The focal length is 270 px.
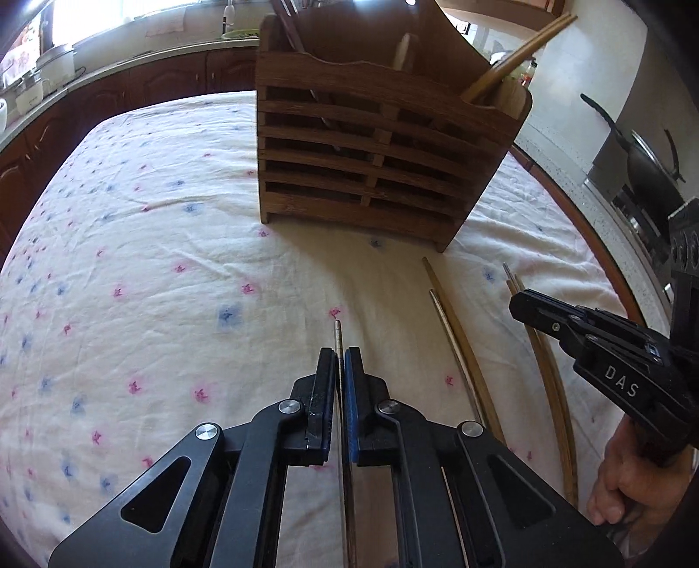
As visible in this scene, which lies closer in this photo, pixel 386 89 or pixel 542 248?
pixel 386 89

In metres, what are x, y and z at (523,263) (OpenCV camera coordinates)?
(0.179, -0.023, 0.212)

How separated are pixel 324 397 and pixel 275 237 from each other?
0.398 ft

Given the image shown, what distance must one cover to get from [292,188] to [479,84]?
145mm

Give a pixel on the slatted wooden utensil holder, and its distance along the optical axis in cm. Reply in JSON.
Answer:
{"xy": [375, 166], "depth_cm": 14.3}

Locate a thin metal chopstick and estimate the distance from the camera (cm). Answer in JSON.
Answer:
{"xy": [337, 333], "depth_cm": 14.1}

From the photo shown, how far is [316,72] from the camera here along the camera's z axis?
0.323ft

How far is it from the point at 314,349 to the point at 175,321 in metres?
0.08

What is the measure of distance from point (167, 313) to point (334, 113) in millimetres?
139

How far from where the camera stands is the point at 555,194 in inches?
14.05

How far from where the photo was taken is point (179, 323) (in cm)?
12.7

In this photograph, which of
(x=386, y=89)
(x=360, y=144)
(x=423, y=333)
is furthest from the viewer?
(x=423, y=333)

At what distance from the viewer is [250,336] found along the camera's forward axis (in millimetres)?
133

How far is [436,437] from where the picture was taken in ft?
0.21

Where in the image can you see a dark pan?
(646, 166)

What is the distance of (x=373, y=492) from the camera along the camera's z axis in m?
0.10

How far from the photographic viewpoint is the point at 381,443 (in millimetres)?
64

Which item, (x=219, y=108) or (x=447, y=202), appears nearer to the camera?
(x=447, y=202)

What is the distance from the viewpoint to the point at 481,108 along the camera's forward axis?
104 mm

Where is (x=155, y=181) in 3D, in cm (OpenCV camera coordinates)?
(-16.2, -9.4, 18.8)
